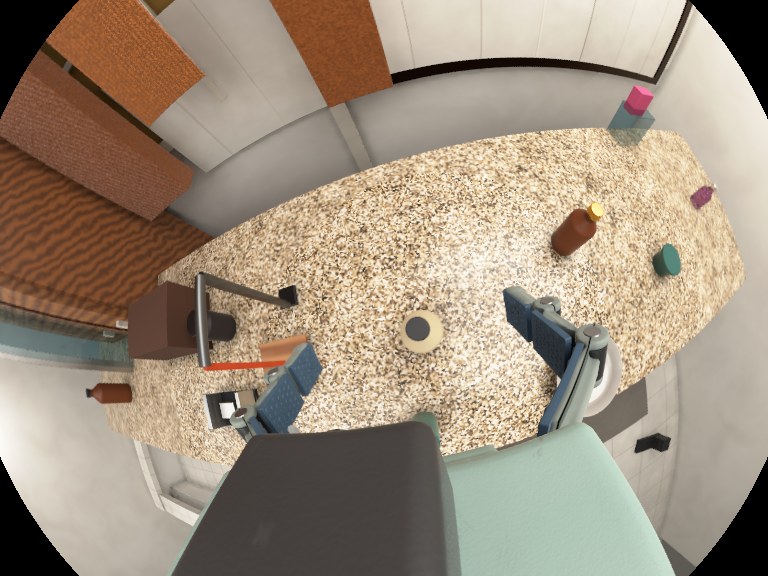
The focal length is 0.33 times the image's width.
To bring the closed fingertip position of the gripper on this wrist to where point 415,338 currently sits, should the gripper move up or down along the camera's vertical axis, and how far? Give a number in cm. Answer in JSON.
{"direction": "down", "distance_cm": 3.4}

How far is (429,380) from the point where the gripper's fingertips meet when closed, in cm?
36.4

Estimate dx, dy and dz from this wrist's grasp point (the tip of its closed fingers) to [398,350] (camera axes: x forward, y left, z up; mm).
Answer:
(346, -14, -99)

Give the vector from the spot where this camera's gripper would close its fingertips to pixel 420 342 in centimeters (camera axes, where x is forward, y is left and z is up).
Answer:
(19.8, -3.8, -5.0)

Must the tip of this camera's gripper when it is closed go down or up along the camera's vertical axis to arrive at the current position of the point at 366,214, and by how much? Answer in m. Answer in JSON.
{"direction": "up", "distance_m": 0.211}

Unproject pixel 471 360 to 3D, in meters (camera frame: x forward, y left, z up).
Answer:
(0.478, -0.178, -0.147)

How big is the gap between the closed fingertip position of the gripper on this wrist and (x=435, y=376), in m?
0.363

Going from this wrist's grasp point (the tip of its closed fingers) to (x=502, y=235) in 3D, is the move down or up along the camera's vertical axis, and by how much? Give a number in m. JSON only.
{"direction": "up", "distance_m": 0.149}

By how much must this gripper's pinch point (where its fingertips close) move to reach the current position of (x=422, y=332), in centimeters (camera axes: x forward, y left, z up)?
(14.9, -3.3, -2.6)

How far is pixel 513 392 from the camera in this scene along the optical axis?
0.443m

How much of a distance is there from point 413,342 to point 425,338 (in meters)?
0.047

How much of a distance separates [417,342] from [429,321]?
36 millimetres

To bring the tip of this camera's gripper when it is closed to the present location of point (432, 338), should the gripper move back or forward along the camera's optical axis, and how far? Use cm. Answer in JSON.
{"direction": "forward", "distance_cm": 20.1}

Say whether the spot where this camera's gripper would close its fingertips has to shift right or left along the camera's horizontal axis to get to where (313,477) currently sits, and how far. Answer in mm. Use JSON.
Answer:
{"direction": "left", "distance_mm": 25}

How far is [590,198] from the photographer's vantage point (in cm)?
48.3

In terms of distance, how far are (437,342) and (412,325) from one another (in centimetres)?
8.2

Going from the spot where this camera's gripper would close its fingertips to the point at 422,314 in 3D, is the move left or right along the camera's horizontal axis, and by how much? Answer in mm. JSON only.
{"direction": "right", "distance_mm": 44}

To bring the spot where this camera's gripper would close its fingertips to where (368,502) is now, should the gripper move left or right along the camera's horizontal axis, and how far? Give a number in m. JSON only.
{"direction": "left", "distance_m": 0.018}

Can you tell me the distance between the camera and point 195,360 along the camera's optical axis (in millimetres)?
634

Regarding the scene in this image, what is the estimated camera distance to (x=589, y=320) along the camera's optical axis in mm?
432
